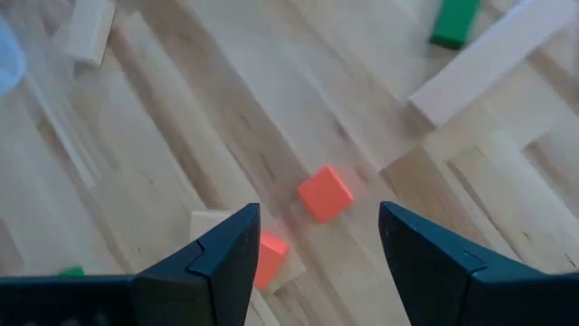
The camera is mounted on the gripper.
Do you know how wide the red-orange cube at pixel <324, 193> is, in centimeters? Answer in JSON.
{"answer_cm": 2.9}

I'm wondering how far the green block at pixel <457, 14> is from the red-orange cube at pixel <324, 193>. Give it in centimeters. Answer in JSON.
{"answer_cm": 16.1}

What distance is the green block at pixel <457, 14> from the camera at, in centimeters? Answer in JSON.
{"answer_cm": 20.9}

